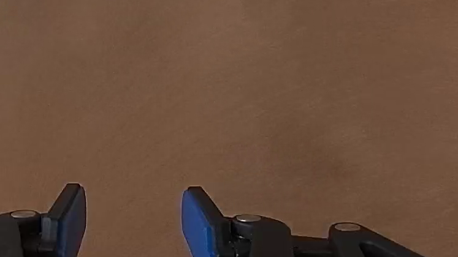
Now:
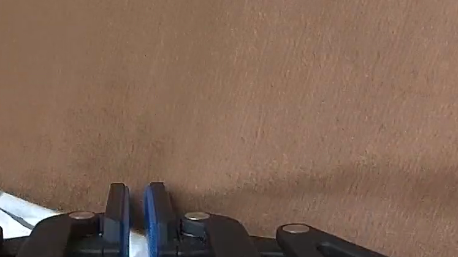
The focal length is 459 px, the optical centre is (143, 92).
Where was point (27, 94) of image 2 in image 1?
out of view
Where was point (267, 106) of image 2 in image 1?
out of view
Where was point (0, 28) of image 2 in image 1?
out of view
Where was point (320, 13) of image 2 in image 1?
out of view
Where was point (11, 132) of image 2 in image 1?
out of view
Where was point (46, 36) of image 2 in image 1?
out of view
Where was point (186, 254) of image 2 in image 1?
on the gripper
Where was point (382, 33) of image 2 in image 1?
out of view
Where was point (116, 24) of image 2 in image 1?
out of view
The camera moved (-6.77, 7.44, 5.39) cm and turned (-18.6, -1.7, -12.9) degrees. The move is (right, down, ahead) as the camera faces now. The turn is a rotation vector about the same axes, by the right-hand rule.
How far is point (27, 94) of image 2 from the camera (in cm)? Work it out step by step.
Match in image 1: out of view, so can't triangulate
Depth ~ 17.5 cm
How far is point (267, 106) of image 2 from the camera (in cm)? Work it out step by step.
Match in image 1: out of view, so can't triangulate
Depth ~ 14.6 cm
